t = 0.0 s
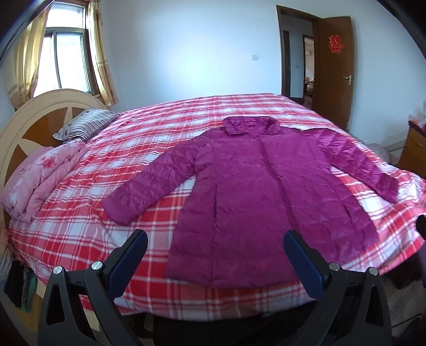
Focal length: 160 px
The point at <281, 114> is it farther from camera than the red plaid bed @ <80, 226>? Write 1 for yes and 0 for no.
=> 1
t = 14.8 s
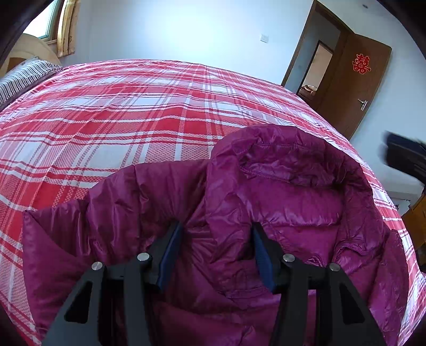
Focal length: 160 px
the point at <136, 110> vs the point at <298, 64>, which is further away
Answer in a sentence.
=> Of the point at <136, 110> and the point at <298, 64>, the one farther from the camera is the point at <298, 64>.
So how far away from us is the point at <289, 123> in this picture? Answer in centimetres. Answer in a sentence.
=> The estimated depth of the point at <289, 123> from the camera is 35.4 cm.
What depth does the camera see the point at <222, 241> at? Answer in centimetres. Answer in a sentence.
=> Seen from the camera, the point at <222, 241> lies at a depth of 9.3 cm.
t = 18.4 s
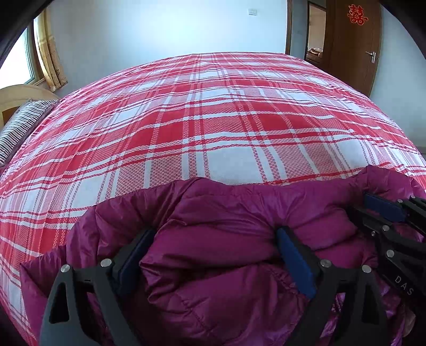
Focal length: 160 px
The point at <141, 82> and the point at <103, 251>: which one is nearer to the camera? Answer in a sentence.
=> Looking at the point at <141, 82> and the point at <103, 251>, the camera sits closer to the point at <103, 251>.
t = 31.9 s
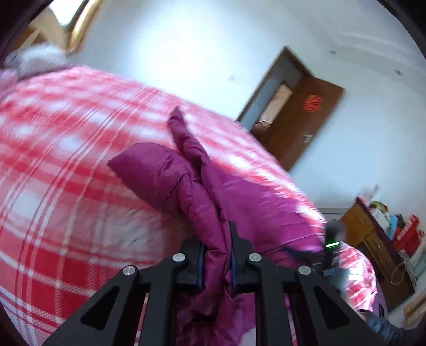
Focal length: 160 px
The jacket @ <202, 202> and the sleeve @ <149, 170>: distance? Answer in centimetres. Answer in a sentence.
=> The distance of the jacket @ <202, 202> from the sleeve @ <149, 170> is about 5.2 cm.
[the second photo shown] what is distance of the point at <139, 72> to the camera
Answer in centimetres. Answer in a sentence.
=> The camera is separated from the point at <139, 72> by 40.9 cm.
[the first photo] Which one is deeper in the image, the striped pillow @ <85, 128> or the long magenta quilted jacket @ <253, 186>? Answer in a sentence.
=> Of the long magenta quilted jacket @ <253, 186> and the striped pillow @ <85, 128>, the camera is farther from the striped pillow.
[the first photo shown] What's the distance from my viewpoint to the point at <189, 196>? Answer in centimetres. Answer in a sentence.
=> The point at <189, 196> appears at a camera distance of 36.0 cm.
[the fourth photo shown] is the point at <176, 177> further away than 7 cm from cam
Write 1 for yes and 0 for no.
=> 1
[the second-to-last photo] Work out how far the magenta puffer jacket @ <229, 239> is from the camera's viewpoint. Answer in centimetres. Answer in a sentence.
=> The distance from the camera to the magenta puffer jacket @ <229, 239> comes out to 8.8 cm.
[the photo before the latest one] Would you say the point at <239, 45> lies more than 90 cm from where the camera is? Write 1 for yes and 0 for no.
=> 1
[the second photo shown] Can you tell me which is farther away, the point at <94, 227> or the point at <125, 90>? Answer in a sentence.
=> Between the point at <125, 90> and the point at <94, 227>, the one that lies farther from the camera is the point at <125, 90>.
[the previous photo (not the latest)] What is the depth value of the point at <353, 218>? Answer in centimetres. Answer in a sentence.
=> The point at <353, 218> has a depth from the camera of 10.0 cm.
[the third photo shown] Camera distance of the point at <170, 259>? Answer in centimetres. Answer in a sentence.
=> Seen from the camera, the point at <170, 259> lies at a depth of 7.6 cm.
